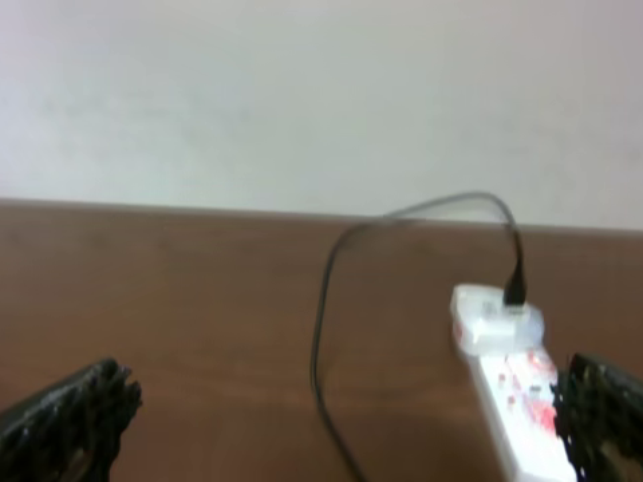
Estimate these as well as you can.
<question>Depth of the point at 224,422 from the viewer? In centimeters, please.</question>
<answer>32.4 centimeters.</answer>
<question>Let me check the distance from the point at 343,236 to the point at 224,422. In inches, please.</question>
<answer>Roughly 12.1 inches in a straight line.</answer>
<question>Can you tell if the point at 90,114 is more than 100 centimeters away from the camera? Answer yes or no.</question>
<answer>no</answer>
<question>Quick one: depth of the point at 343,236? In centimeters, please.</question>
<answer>It's about 58.0 centimeters away.</answer>
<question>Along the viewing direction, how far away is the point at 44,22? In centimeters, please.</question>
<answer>Its depth is about 54.7 centimeters.</answer>
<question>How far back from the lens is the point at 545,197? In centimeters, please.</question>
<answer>Depth: 58.9 centimeters.</answer>
